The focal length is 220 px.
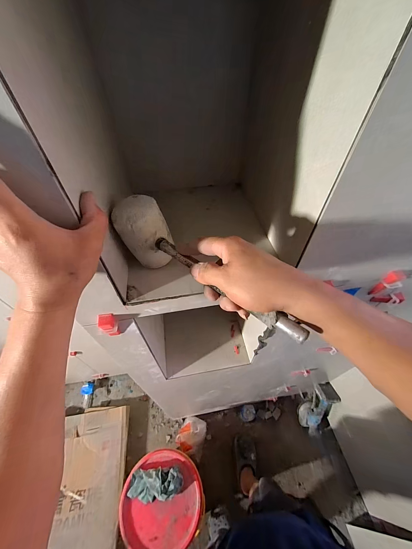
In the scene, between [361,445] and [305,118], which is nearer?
[305,118]

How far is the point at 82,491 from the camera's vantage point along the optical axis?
1052 millimetres

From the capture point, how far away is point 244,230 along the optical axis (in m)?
0.449

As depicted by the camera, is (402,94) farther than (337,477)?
No

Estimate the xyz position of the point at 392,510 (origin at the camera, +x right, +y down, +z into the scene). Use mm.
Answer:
(799, 1010, 944)

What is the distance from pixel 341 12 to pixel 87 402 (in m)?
1.757

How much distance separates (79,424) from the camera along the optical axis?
1.212 metres

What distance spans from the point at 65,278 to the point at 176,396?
52.11 inches

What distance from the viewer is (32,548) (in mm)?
184

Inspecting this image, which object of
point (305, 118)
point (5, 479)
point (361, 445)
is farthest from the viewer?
point (361, 445)

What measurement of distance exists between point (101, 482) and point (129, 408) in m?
0.317

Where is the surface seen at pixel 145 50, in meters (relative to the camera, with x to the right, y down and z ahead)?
(-0.097, -0.358, 0.351)

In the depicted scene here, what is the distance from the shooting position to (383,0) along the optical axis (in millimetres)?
161

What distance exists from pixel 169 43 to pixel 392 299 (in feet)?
2.074

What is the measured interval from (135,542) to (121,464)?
37.3 centimetres

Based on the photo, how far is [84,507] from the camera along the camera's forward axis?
1014 millimetres

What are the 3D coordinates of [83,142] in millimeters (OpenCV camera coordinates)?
(-206, -223, 371)

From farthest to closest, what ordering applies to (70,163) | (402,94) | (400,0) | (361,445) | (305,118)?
(361,445) > (402,94) > (70,163) > (305,118) > (400,0)

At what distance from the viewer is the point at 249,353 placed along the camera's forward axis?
0.704 metres

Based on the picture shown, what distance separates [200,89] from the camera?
40.8cm

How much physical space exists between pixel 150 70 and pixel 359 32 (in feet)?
1.064

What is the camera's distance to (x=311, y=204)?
0.274 meters

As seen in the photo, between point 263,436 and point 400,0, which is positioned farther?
point 263,436
